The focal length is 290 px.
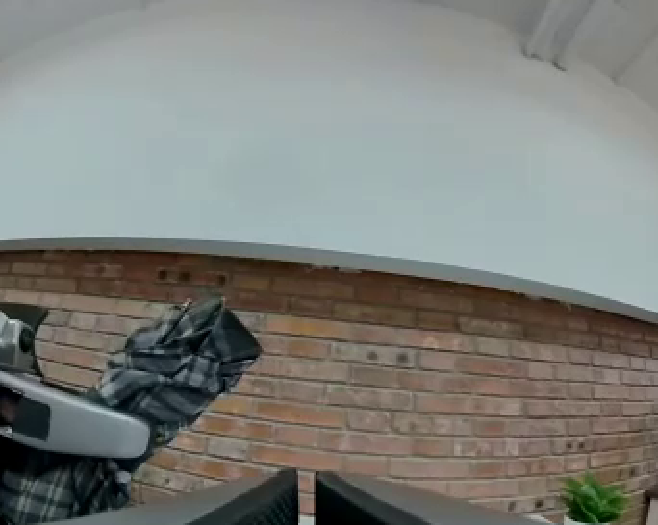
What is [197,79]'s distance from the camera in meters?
1.032

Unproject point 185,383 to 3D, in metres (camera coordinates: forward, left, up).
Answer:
(0.160, 0.091, -0.075)

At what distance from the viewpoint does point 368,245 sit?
2.523 feet

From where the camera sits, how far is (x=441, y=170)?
0.899 metres

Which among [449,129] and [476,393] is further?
[449,129]

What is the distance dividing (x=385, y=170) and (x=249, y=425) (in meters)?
0.835

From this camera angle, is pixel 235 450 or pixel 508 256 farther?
pixel 508 256

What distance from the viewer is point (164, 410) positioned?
0.151 m

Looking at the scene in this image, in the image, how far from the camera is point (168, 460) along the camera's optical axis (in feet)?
2.037

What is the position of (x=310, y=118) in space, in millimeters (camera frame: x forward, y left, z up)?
(954, 55, 483)

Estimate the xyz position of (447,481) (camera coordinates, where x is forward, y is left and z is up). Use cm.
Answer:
(64.3, -34.8, -59.2)

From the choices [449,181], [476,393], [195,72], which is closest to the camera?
[476,393]

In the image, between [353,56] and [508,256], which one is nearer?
[508,256]

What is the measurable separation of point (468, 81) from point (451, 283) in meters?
0.904

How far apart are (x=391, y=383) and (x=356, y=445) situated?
196 millimetres

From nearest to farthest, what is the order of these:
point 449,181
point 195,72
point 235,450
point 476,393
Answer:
point 235,450, point 476,393, point 449,181, point 195,72

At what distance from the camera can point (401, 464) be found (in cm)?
66.1

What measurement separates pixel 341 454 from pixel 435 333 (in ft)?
1.451

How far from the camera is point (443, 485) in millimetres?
638

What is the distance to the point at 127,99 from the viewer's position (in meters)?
0.998

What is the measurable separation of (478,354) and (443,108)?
0.875 m

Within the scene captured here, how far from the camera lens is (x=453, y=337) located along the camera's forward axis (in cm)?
82.5

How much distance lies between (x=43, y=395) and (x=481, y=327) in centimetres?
98.2
